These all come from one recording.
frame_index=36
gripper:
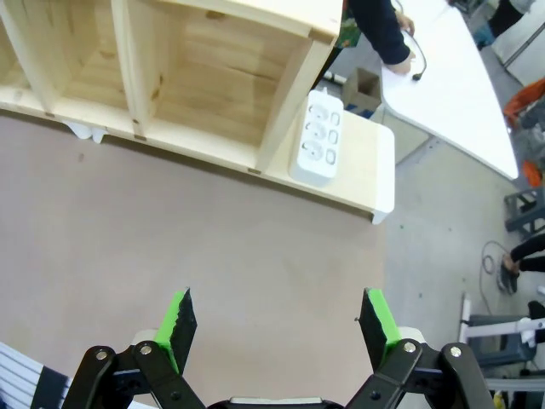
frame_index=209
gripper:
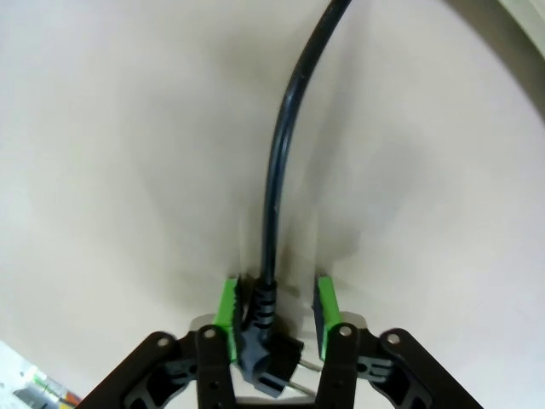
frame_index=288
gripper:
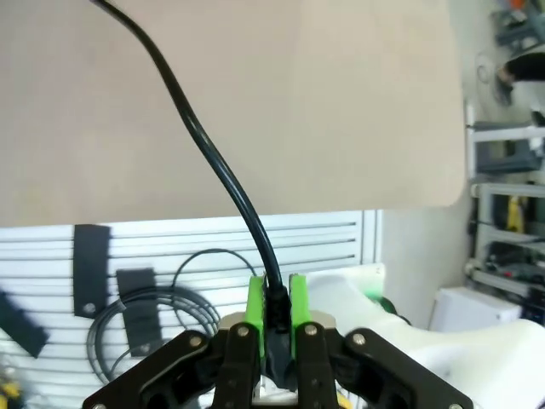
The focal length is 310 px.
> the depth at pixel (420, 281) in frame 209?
153 millimetres
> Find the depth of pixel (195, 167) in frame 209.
133 millimetres
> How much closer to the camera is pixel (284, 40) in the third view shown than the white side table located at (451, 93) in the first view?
547 millimetres
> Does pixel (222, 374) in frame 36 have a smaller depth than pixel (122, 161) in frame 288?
no
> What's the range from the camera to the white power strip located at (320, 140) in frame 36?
501 millimetres
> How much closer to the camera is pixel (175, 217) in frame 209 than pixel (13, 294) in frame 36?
221 millimetres
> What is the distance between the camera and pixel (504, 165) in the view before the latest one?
126 millimetres
